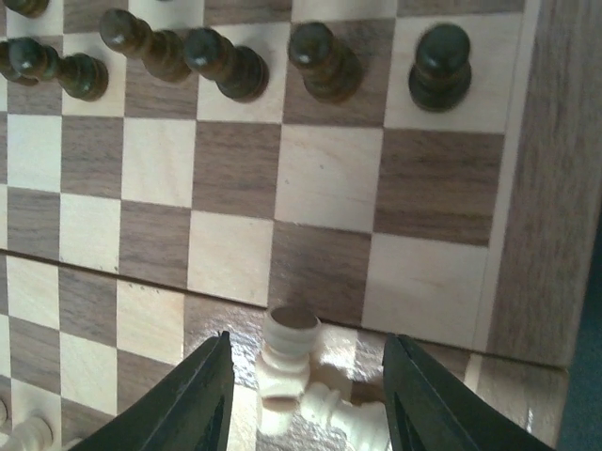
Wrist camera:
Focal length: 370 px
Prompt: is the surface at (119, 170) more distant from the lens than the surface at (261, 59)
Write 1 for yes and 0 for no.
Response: 1

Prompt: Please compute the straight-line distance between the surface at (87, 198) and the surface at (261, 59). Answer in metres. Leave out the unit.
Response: 0.085

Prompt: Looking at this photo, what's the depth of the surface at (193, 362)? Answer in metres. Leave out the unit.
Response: 0.075

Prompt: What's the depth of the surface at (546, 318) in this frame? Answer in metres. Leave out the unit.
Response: 0.093

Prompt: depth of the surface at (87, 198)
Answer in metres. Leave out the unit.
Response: 0.139

